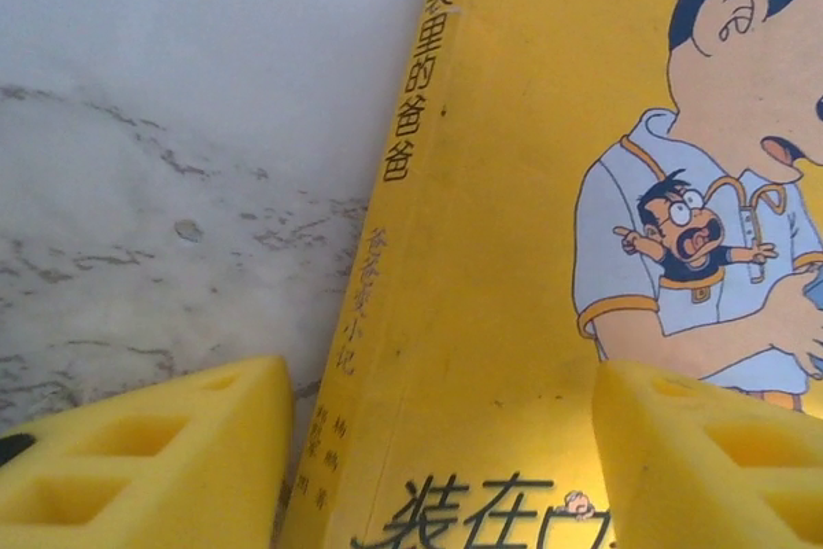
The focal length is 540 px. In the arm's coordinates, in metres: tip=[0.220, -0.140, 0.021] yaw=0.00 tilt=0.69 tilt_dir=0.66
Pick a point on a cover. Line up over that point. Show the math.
Cover: pixel (547, 165)
Going straight down, the gripper lands at: (442, 385)
Error right in the image ≈ 0.015 m
Error up in the image ≈ 0.039 m
Image right, in the arm's axes = (cos(yaw), sin(yaw)) = (cos(0.00), sin(0.00)) = (1.000, 0.000)
Image up, in the arm's axes = (-sin(yaw), cos(yaw)) = (0.000, 1.000)
Move = error right * image right + error up * image up = 0.015 * (1.000, 0.000) + 0.039 * (0.000, 1.000) = (0.015, 0.039) m
Target = tip + move = (0.220, -0.140) + (0.015, 0.039) = (0.235, -0.101) m
Distance to move = sqrt(0.015^2 + 0.039^2) = 0.042 m
Lined up before moving (within 0.02 m)? 0.042 >= 0.02, so no
